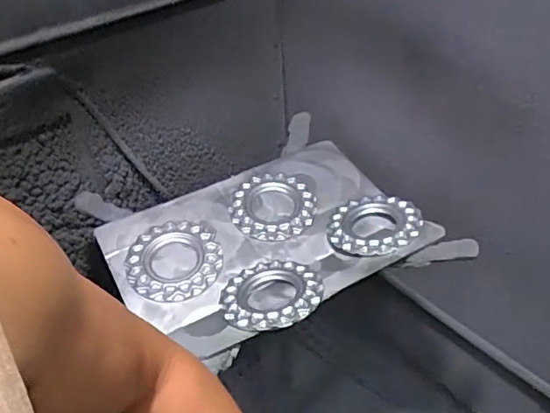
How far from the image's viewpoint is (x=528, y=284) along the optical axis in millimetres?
1169

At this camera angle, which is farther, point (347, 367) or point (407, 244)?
point (347, 367)

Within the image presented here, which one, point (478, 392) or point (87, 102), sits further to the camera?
point (478, 392)

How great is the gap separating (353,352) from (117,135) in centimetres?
88.5

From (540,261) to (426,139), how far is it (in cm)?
35.3

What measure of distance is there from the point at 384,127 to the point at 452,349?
60.9 cm

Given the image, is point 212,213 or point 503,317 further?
point 503,317

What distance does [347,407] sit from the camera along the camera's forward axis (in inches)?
58.26

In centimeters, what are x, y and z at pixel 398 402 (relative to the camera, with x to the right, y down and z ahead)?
(33.8, 53.8, 147.1)

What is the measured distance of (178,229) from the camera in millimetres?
995

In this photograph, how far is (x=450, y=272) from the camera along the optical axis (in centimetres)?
130.0

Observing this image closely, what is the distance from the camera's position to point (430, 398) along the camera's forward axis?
4.766 ft

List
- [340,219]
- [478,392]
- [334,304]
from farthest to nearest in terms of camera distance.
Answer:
[334,304]
[478,392]
[340,219]

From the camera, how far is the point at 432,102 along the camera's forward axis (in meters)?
1.100

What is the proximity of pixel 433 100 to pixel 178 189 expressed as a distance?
645mm

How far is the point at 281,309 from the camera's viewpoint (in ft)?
2.692

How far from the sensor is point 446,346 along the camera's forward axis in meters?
1.392

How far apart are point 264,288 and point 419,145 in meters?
0.539

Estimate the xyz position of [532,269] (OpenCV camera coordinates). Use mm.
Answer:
(553, 135, 1151)

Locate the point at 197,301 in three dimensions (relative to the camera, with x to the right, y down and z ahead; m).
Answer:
(-0.130, 0.159, 0.895)

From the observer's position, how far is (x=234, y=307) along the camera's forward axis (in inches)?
33.16

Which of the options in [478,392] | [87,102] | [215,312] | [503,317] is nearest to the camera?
[215,312]

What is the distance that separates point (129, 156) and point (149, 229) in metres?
0.293
